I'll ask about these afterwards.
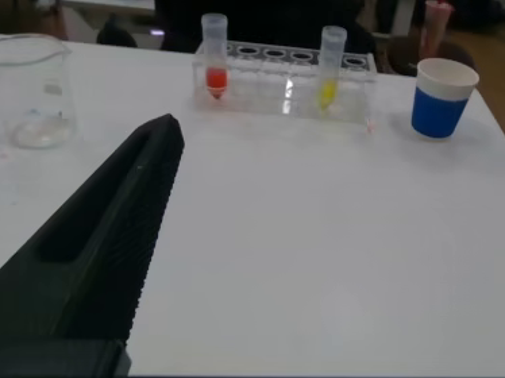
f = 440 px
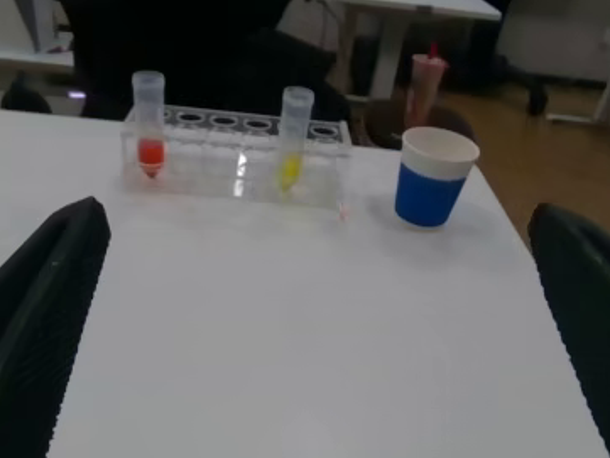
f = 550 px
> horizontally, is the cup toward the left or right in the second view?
right
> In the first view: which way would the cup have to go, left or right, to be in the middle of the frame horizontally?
left
